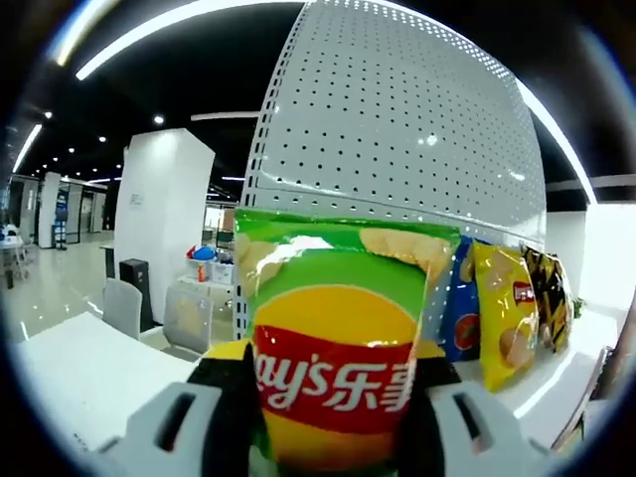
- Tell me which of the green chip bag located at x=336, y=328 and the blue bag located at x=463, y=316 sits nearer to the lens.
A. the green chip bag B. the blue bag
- A
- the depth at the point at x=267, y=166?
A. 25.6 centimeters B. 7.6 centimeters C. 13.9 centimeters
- A
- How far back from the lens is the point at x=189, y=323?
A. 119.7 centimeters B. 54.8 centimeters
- A
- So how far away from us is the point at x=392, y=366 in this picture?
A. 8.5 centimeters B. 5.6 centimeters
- B
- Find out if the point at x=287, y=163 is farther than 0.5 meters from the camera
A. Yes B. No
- B
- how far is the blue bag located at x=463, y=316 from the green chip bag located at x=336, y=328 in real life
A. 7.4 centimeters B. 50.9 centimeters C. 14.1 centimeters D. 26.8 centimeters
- D
